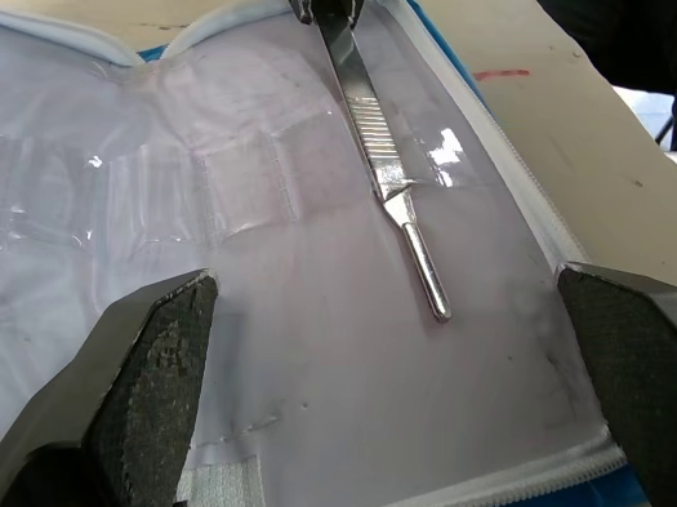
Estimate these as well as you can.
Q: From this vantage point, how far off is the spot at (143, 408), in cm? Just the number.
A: 6.9
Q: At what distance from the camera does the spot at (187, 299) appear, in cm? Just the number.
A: 9.0
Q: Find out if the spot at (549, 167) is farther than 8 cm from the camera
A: yep
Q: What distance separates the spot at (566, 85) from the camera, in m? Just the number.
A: 0.154
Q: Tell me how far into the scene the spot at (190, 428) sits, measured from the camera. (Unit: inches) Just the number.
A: 3.3
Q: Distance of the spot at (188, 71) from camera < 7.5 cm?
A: nope
